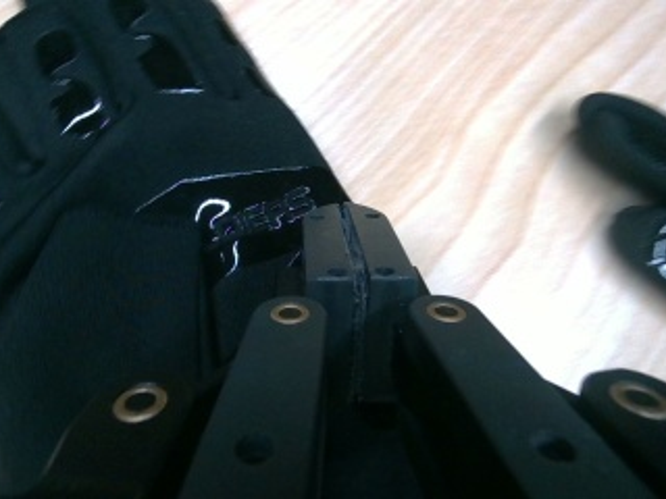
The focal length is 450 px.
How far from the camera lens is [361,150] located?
0.424 feet

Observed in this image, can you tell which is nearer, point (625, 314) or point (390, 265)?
point (390, 265)

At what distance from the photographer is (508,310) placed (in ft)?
0.394

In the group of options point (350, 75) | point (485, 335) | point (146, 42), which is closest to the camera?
point (485, 335)

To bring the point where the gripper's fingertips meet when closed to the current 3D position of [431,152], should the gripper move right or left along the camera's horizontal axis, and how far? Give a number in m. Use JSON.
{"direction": "right", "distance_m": 0.025}

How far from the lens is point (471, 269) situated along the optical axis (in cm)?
12.2

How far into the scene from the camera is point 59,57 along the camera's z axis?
0.110 metres

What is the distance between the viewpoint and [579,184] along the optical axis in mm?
136

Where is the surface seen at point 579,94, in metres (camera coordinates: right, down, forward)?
(0.078, -0.049, 0.147)

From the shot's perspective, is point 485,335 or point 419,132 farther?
point 419,132

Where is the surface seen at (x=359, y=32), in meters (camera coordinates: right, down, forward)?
(0.008, -0.069, 0.143)

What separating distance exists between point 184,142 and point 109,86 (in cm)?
2.5

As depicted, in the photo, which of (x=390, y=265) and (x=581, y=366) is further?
(x=581, y=366)

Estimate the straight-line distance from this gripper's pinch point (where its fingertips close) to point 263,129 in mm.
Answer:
39

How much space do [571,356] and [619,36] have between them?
11.3 cm

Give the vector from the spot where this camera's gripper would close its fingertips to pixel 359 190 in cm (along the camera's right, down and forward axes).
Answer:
(0.3, -1.8, 1.1)

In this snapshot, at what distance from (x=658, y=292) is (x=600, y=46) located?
8.4cm

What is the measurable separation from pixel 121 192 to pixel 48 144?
21 millimetres

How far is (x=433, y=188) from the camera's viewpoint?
129 millimetres

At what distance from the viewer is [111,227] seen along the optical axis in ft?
0.320

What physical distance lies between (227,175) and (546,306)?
8.9 cm

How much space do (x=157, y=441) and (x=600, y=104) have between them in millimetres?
140

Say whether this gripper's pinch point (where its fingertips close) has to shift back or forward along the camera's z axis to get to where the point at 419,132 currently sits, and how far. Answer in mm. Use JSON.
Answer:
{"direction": "forward", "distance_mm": 22}

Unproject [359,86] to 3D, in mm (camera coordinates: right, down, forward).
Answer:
(8, -49, 136)

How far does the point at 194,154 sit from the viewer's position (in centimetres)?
10.6

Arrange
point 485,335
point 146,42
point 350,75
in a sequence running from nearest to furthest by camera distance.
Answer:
1. point 485,335
2. point 146,42
3. point 350,75

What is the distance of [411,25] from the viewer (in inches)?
5.78
